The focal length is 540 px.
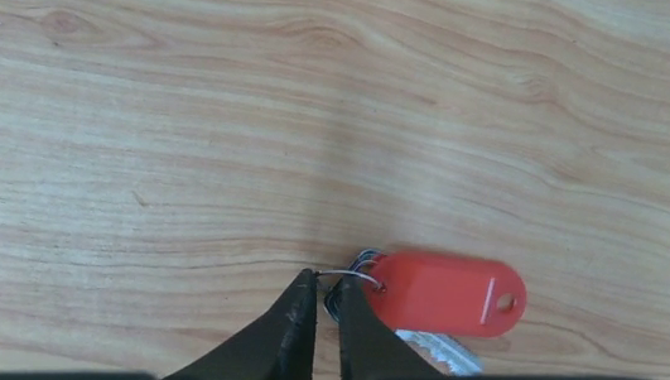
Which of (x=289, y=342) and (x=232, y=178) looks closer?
(x=289, y=342)

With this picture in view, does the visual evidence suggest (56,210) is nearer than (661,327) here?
Yes

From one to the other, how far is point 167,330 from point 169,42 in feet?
0.258

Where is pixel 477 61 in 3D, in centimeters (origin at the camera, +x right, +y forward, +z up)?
(3.8, 14.6, 3.4)

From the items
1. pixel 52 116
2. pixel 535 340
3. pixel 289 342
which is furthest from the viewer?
pixel 535 340

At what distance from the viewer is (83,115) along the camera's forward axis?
141 mm

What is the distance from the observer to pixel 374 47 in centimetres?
14.3

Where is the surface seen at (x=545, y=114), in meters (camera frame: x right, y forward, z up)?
(0.059, 0.150, 0.021)

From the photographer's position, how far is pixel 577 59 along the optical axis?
148 millimetres

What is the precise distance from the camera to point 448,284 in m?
0.152

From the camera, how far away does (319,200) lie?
15.0 cm

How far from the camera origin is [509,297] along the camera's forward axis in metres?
0.158

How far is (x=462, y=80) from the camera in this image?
147 millimetres

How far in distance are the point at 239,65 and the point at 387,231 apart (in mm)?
60

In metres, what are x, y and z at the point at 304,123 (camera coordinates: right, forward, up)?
(-0.008, 0.146, 0.018)

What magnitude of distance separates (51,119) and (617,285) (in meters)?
0.167

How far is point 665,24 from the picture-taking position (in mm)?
148

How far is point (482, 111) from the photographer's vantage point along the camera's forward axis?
14.9 centimetres

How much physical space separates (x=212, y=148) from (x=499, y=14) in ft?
0.274

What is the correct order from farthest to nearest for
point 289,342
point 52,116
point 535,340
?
1. point 535,340
2. point 52,116
3. point 289,342

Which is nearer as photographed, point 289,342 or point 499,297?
point 289,342

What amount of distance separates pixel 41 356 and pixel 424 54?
0.135 m

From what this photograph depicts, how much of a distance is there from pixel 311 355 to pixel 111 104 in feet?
0.271
